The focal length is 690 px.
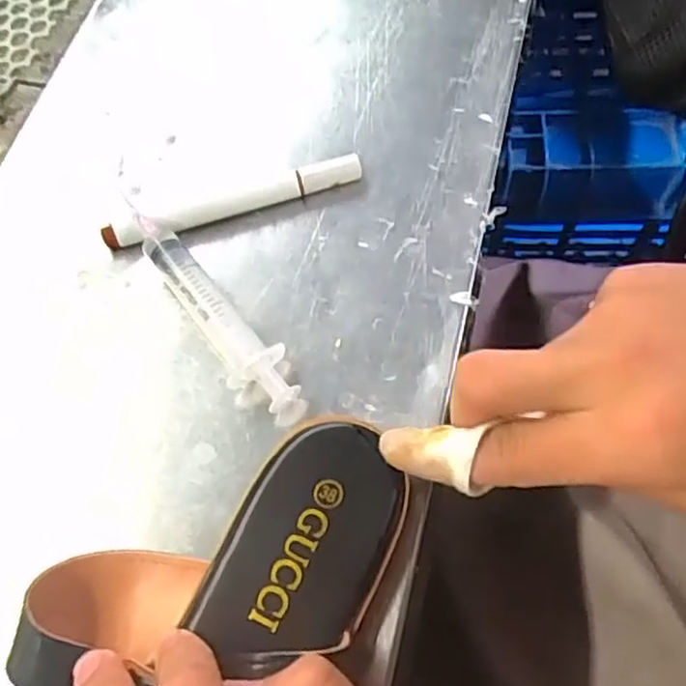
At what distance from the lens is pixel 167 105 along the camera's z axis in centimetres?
36.2

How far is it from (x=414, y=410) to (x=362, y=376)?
0.086ft

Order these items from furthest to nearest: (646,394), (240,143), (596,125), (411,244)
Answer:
(596,125) → (240,143) → (411,244) → (646,394)

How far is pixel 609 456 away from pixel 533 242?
1.186 feet

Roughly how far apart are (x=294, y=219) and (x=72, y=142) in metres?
0.127

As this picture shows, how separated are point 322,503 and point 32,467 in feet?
0.443

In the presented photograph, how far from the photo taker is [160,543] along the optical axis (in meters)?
0.267

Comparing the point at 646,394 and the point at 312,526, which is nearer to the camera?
the point at 646,394

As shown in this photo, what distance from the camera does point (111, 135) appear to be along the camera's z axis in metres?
0.355

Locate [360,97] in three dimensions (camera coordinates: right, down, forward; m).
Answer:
(0.009, -0.129, 0.362)

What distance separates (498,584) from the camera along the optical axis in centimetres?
36.6

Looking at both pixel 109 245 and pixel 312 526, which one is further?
pixel 109 245

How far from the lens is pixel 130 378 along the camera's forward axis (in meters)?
0.299

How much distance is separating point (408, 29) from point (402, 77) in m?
0.036

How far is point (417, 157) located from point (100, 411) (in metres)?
0.191

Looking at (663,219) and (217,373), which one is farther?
(663,219)

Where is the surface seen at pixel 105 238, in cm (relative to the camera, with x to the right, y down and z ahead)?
(-11.1, -4.9, 32.3)

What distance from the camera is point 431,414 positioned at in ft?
0.921

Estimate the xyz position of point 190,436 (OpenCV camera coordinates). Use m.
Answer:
(-0.063, 0.038, 0.284)

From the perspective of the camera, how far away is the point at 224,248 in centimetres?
32.6

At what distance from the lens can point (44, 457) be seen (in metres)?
0.298

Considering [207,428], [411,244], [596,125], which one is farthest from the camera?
[596,125]

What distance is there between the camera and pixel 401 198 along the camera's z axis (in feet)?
1.078
